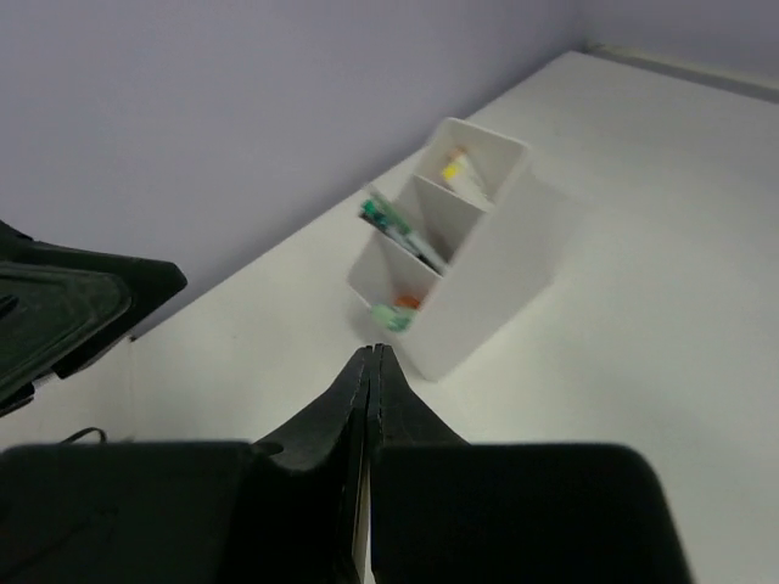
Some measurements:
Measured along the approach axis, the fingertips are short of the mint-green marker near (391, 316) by 0.13 meters.
